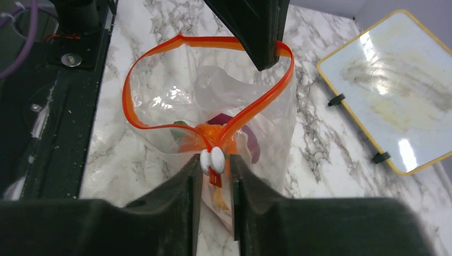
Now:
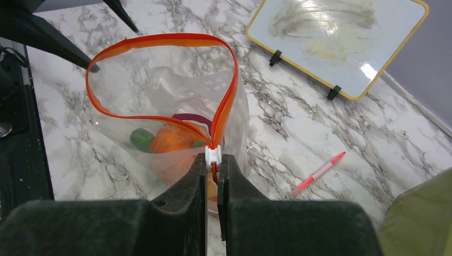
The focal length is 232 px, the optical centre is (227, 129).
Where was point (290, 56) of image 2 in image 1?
[351, 104]
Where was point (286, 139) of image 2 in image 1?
[318, 182]
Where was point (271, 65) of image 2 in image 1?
[329, 105]
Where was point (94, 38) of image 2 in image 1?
[179, 12]
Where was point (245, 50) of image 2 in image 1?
[310, 80]
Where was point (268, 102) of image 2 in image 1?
[314, 139]
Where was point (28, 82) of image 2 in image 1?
[108, 28]
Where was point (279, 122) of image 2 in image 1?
[317, 162]
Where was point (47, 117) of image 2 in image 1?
[113, 65]
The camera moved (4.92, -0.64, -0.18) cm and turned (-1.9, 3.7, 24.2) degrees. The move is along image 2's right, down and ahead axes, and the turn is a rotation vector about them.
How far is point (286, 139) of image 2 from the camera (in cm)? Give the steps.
Same point in image 1: (318, 182)
Lens distortion: small
With the camera's turn undone = (318, 182) rotated by (1.9, -3.7, -24.2) degrees = (313, 135)
Parallax in x = 313 - 286 = 27 px
Pixels from centre = 313 - 227 = 86 px
Depth = (focal length · move right - pixels from centre · move ahead) / parallax = (232 · 4.92 - 86 · (-0.18)) / 27 = (1141.44 - (-15.48)) / 27 = 1156.92 / 27 = 42.8 cm
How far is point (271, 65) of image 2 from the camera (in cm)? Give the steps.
Same point in image 1: (329, 105)
Lens distortion: small
With the camera's turn undone = (329, 105) rotated by (1.9, -3.7, -24.2) degrees = (293, 62)
Parallax in x = 293 - 271 = 22 px
Pixels from centre = 293 - 227 = 66 px
Depth = (focal length · move right - pixels from centre · move ahead) / parallax = (232 · 4.92 - 66 · (-0.18)) / 22 = (1141.44 - (-11.88)) / 22 = 1153.32 / 22 = 52.4 cm
